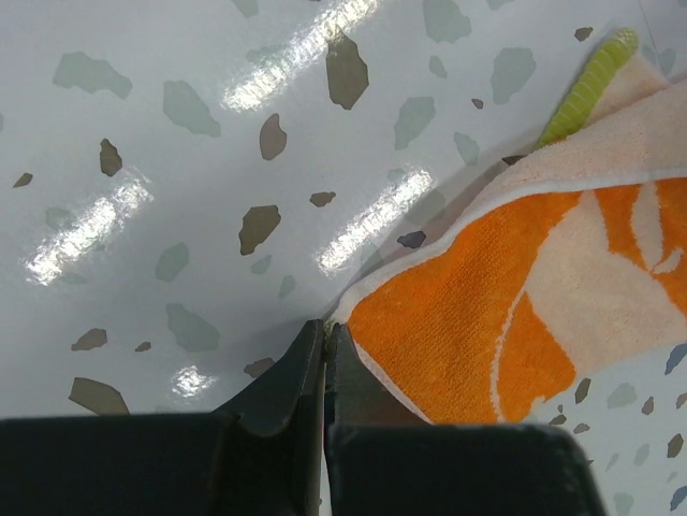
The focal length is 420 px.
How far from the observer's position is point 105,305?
132mm

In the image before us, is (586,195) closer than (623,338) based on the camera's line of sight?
Yes

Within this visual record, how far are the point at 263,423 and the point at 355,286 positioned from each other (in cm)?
8.9

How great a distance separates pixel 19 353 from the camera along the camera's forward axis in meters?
0.128

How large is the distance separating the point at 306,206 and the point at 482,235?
6.8cm

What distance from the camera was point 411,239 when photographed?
157 millimetres

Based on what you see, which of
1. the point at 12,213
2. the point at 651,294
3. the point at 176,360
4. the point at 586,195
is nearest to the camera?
the point at 12,213

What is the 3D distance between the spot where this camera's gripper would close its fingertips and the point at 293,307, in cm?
1.5

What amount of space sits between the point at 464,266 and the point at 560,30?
0.093m

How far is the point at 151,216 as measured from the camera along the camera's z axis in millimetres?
129

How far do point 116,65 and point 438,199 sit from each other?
0.111 meters

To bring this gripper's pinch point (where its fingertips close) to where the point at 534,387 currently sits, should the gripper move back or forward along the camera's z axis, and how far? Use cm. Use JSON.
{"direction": "forward", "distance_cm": 3.2}

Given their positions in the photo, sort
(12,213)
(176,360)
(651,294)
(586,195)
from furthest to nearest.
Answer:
(651,294), (586,195), (176,360), (12,213)

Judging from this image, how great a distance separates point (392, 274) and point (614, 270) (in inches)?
4.08

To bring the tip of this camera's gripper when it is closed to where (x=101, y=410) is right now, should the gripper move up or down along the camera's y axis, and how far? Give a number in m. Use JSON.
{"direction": "down", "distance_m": 0.026}

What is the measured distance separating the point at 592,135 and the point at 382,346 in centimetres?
11.1

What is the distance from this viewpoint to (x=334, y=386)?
0.089 meters

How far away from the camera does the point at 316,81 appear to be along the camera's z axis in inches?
5.23

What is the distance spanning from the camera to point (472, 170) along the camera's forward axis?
157 mm

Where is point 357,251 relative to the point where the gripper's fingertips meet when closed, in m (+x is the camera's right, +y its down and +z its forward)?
(0.011, -0.028, 0.003)

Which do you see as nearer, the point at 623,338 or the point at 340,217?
the point at 340,217

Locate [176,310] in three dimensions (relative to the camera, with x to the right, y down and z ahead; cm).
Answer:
(-5.8, 1.6, 13.9)

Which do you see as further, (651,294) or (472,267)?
(651,294)

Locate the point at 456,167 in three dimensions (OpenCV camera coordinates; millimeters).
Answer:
(39, -35, 154)

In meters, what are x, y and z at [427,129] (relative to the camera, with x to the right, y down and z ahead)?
(0.027, -0.046, 0.147)

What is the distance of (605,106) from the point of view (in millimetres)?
162

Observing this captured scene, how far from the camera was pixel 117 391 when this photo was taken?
0.459 ft
